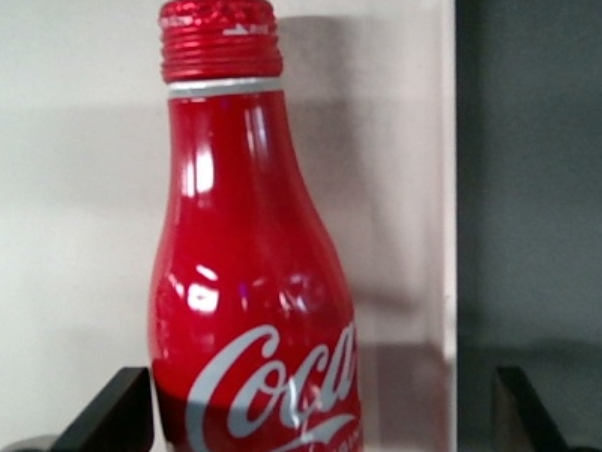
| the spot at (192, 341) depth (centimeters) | 13.3 |
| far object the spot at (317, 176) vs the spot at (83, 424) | spot at (317, 176) |
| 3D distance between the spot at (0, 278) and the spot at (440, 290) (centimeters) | 15.3 |
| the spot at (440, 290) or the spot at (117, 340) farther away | spot at (117, 340) |
